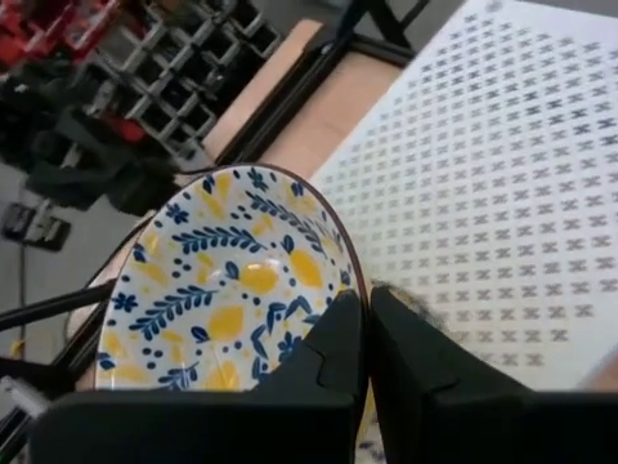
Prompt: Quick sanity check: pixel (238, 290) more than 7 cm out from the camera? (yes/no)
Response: yes

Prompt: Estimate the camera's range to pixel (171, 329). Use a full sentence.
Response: The estimated depth of pixel (171, 329) from the camera is 16.2 cm.

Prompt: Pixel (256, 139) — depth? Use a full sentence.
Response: Seen from the camera, pixel (256, 139) lies at a depth of 67.2 cm.

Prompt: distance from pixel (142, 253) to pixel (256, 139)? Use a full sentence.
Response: As the crow flies, pixel (142, 253) to pixel (256, 139) is 53.4 cm.

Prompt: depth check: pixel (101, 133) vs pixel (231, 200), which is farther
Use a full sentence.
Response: In this photo, of pixel (101, 133) and pixel (231, 200), the more distant one is pixel (101, 133).

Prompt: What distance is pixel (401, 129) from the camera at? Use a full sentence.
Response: As far as I can tell, pixel (401, 129) is 30.4 cm from the camera.

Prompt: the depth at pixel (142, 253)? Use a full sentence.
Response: The camera is separated from pixel (142, 253) by 16.2 cm.

